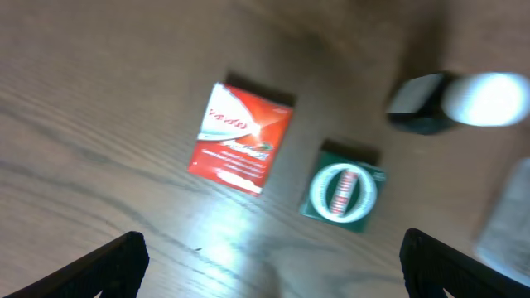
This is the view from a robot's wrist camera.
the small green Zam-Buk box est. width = 6.1 cm
